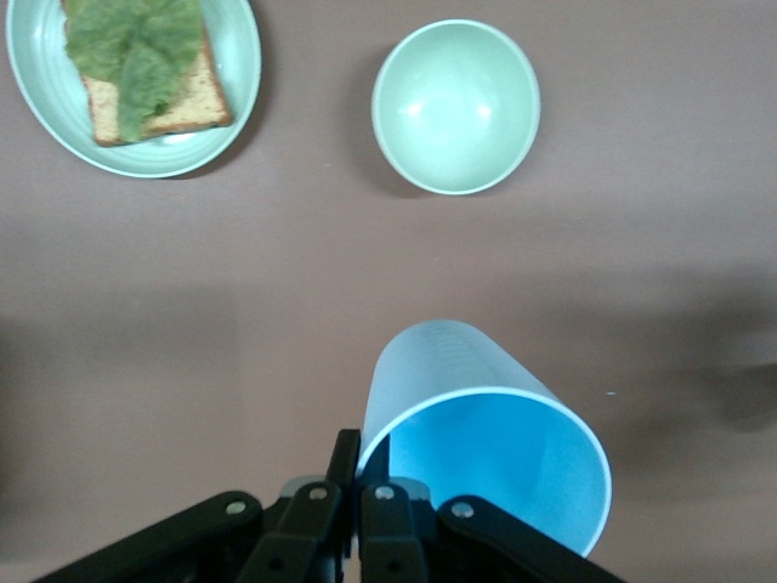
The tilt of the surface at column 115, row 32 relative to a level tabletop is 10°.
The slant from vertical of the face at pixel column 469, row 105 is 80°.
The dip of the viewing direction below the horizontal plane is 78°.
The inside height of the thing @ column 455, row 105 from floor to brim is 45 mm.
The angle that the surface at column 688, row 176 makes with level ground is 0°.
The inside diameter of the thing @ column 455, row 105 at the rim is 128 mm.
